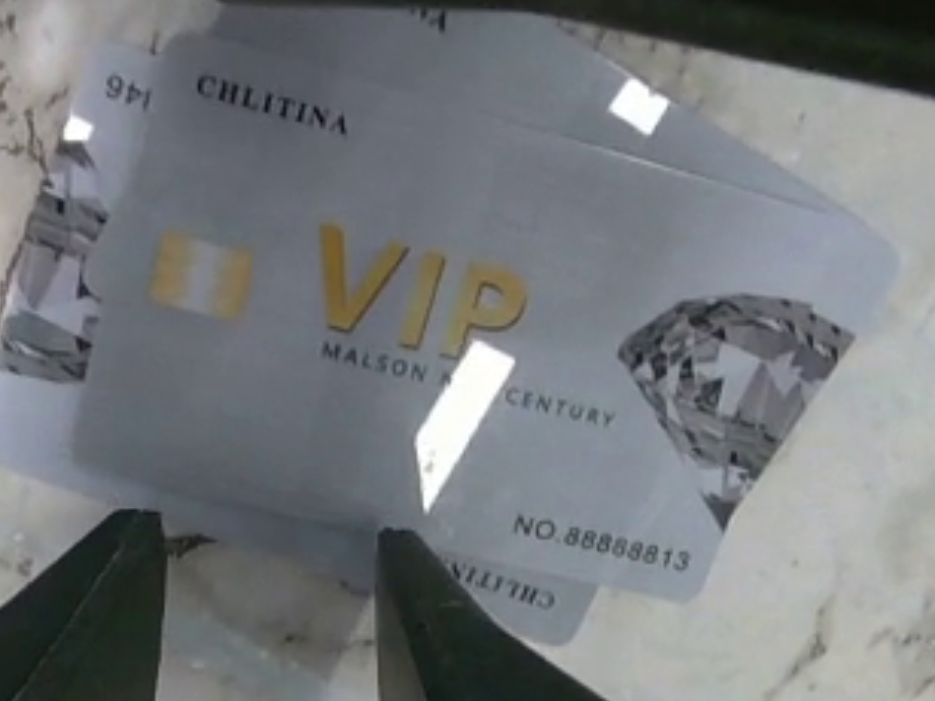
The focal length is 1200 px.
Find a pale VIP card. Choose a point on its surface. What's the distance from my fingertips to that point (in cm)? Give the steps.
Where the fingertips would meet: pixel (258, 558), depth ≈ 14.9 cm
Pale VIP card: pixel (534, 348), depth ≈ 15.1 cm
Forward = object depth - fingertip depth = 15.1 - 14.9 = 0.2 cm
Right of the fingertips ≈ 3.5 cm
Down from the fingertips ≈ -2.6 cm
Total distance = √(forward² + right² + down²) = √(0.2² + 3.5² + (-2.6)²) = 4.4 cm
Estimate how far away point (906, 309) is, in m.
0.154
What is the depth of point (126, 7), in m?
0.136
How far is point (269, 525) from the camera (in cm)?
15.6
